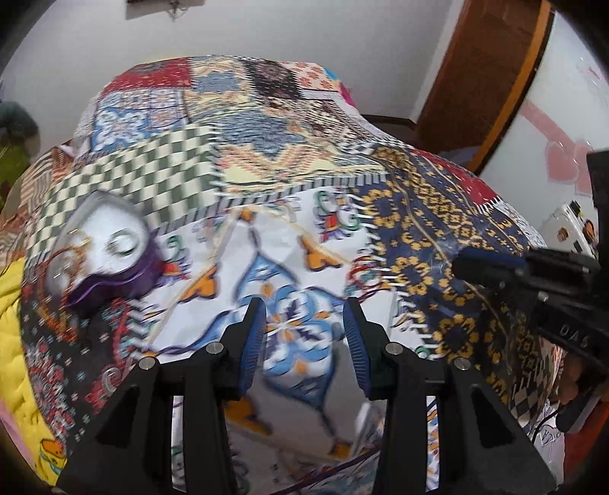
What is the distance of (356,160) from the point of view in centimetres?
23.9

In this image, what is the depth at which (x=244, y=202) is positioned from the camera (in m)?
0.17

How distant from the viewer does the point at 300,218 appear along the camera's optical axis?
0.18 m

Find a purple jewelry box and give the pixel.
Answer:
(103,248)

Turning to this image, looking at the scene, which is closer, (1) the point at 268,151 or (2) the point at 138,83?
(1) the point at 268,151

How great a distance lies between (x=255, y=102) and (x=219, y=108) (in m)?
0.09

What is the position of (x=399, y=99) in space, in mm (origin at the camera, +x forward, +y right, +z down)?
(1671, 841, -1304)

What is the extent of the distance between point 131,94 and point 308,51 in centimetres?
121.3

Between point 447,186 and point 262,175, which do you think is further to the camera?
point 447,186

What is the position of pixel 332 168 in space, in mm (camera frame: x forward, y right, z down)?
(219, 27, -75)

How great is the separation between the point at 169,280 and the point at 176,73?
56.9 centimetres

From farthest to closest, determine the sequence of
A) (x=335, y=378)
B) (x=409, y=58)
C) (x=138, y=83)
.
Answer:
(x=409, y=58) → (x=138, y=83) → (x=335, y=378)

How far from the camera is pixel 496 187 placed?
2.865 feet

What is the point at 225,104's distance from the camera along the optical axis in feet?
1.31

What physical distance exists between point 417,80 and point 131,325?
7.673 ft

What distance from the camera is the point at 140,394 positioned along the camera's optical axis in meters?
0.05

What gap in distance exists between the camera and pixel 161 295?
13.9cm

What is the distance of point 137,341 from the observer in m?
0.11
